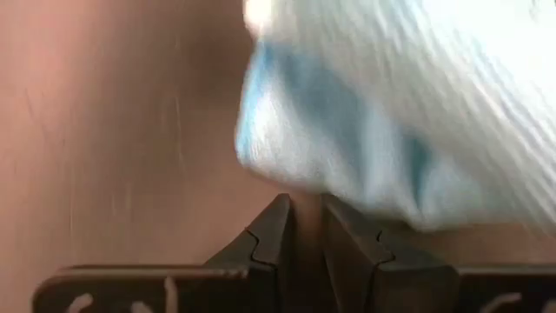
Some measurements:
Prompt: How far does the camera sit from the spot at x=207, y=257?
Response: 11.2 cm from the camera.

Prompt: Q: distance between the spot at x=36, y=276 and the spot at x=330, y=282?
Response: I get 12.1 cm.

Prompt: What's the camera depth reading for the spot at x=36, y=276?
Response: Approximately 11.6 cm.

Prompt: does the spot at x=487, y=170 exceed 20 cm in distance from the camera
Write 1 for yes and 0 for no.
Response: 0

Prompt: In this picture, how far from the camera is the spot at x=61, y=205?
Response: Its depth is about 12.5 cm.

